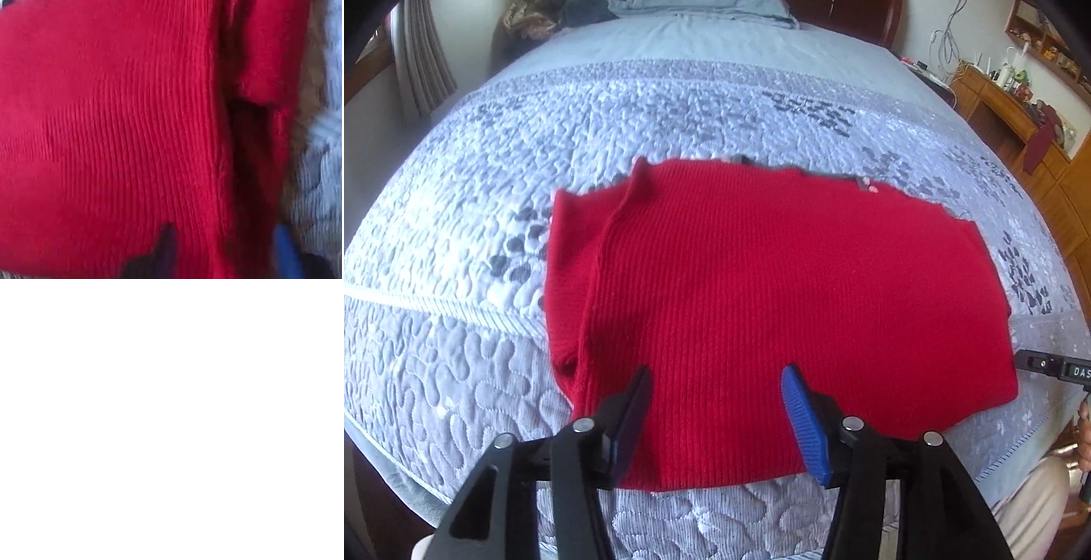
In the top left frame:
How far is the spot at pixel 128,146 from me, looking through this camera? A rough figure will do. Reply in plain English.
The spot at pixel 128,146 has a depth from the camera of 16 cm.
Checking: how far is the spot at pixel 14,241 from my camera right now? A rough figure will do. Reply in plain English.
The spot at pixel 14,241 appears at a camera distance of 19 cm.
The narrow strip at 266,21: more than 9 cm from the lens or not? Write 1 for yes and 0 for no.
1
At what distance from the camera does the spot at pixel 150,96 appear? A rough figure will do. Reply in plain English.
Seen from the camera, the spot at pixel 150,96 lies at a depth of 16 cm.
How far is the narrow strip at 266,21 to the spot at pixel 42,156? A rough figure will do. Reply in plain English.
The spot at pixel 42,156 lies at a distance from the narrow strip at 266,21 of about 15 cm.
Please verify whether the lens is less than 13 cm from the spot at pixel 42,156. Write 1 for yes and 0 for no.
0
